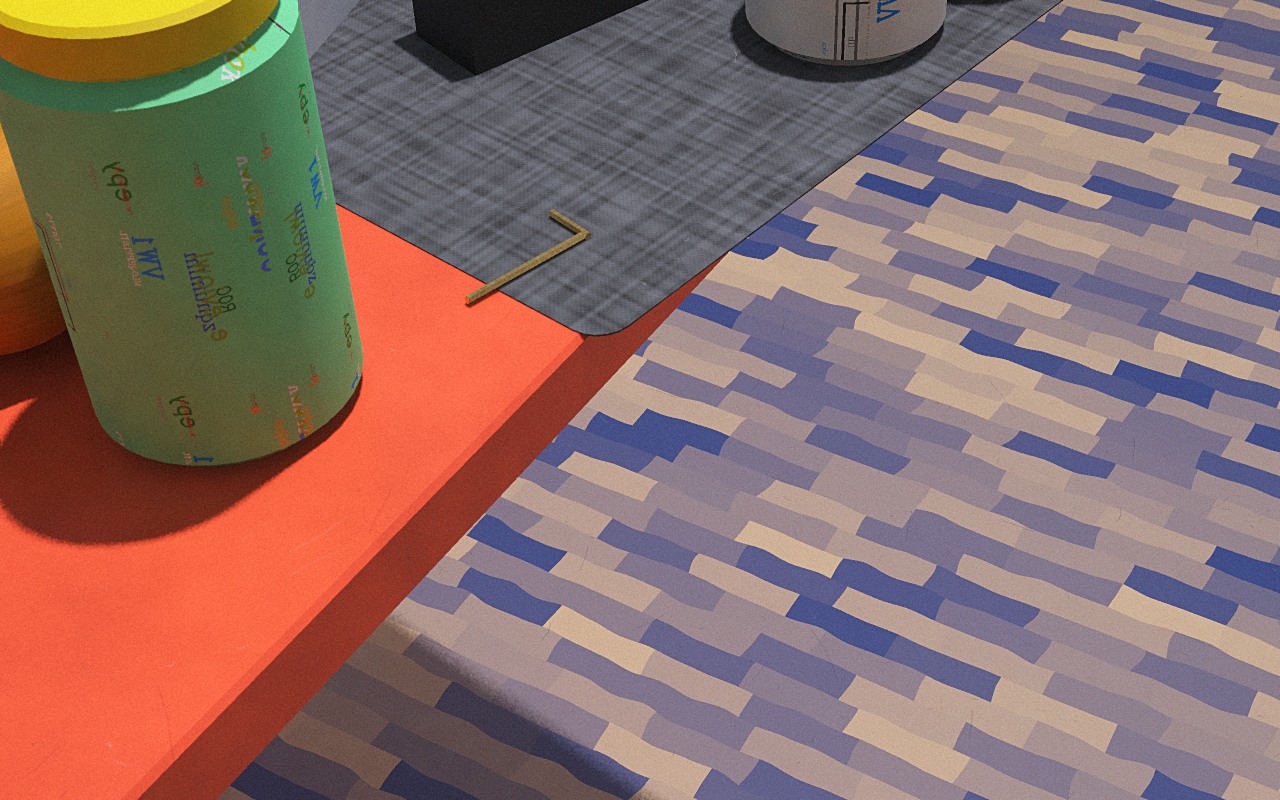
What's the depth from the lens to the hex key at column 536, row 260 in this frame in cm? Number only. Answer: 57.8
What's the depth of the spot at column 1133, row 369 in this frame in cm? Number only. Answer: 170.5
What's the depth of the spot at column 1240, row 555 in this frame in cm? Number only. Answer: 152.0
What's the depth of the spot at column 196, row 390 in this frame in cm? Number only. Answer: 48.8
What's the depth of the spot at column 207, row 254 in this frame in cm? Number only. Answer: 46.1
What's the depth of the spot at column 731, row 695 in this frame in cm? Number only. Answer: 142.9
